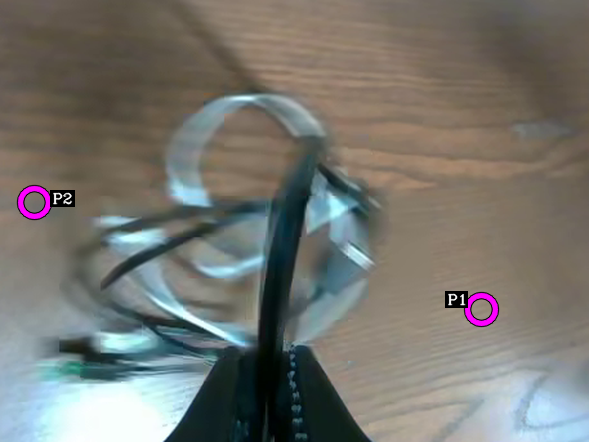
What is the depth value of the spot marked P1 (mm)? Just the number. 362
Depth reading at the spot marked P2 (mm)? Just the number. 215
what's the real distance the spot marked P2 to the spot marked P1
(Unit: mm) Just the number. 342
